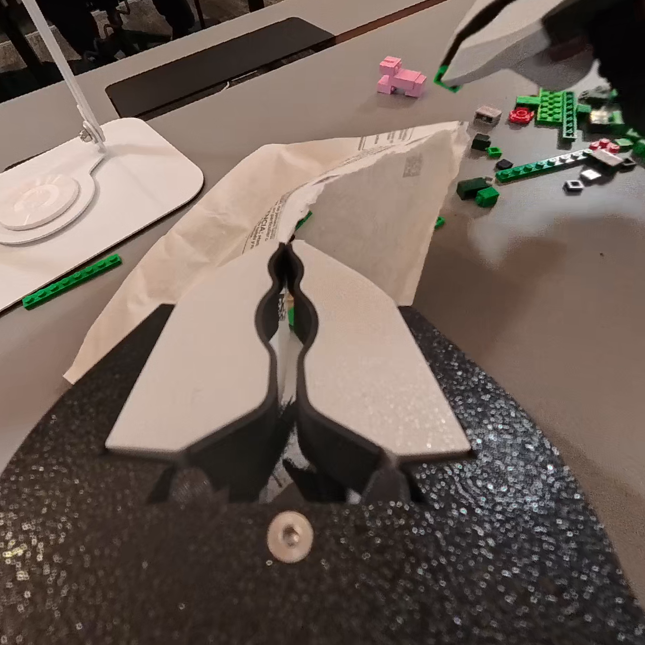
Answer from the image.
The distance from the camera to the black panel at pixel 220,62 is 38.6 centimetres.
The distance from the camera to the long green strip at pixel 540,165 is 25.4 centimetres.
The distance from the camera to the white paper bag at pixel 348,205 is 15.0 centimetres.
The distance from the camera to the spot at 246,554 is 5.2 centimetres.
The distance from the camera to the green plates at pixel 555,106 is 28.6 centimetres.
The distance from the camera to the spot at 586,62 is 19.3 centimetres.
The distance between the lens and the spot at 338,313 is 9.5 centimetres.
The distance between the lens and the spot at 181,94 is 35.4 centimetres.
